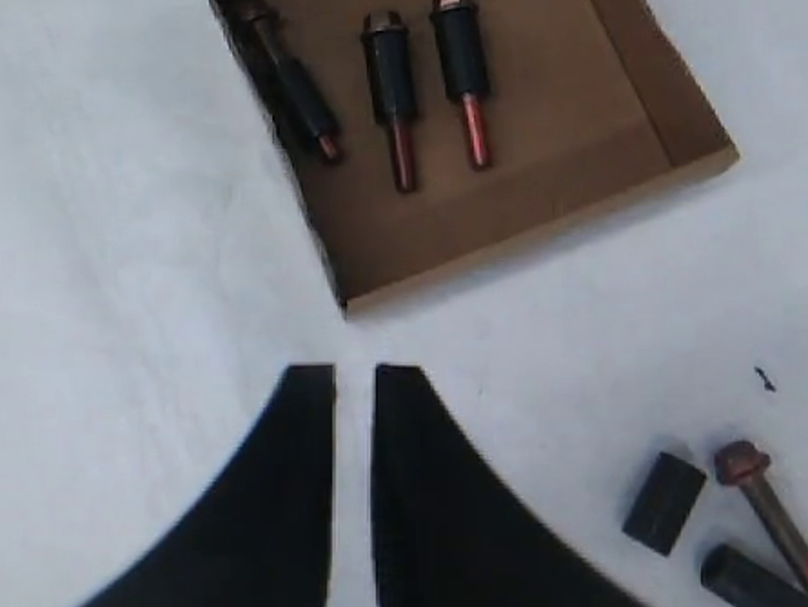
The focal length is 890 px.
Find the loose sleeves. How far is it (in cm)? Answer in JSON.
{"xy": [663, 502], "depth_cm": 31.3}
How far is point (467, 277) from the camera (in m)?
0.353
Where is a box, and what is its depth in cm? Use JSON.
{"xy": [529, 240], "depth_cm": 31.7}
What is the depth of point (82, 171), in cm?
35.8
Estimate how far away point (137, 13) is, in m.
0.373
